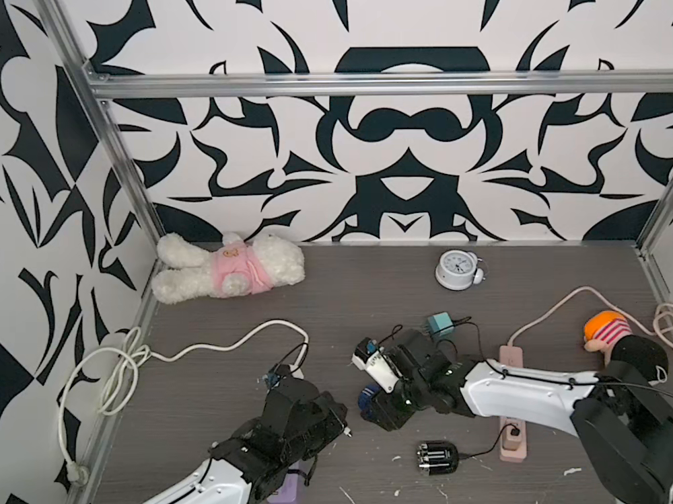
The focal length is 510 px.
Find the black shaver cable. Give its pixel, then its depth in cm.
(515, 431), 84.3 cm
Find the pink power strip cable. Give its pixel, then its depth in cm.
(669, 321), 113.3 cm
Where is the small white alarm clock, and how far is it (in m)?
(455, 269), 1.126 m
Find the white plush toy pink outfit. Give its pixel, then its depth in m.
(187, 272), 1.033 m
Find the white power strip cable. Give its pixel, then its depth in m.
(75, 472), 0.891 m
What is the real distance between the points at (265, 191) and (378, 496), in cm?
69.2
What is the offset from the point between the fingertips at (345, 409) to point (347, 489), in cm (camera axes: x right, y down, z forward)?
0.4, 13.4, -0.5
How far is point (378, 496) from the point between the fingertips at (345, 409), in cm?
15.6
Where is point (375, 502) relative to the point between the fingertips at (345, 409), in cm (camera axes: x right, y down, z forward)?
5.2, 15.3, -1.5
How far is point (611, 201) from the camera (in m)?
1.176
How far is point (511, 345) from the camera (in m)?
1.032
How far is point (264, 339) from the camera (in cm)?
103.4
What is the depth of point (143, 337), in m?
1.079
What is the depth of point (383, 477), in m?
0.872
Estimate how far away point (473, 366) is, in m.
0.681
